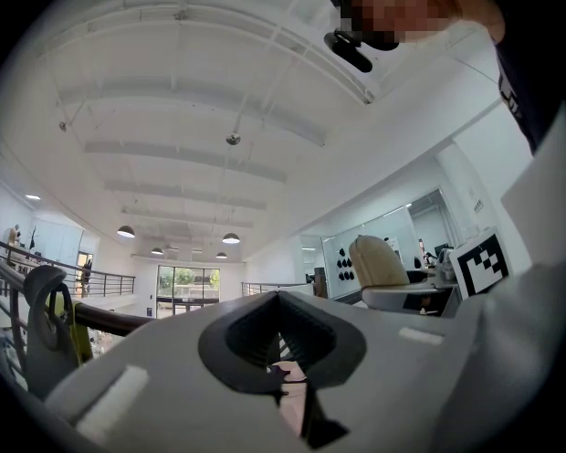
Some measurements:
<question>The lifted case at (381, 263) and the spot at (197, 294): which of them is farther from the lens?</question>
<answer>spot at (197, 294)</answer>
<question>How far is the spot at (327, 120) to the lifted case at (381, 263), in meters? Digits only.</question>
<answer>3.000</answer>
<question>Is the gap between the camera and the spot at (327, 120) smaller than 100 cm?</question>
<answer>no</answer>
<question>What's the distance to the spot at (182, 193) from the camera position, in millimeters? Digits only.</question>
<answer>3699</answer>
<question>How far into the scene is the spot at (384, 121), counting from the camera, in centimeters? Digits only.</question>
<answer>149.8</answer>
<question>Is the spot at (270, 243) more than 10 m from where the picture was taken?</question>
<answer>no</answer>
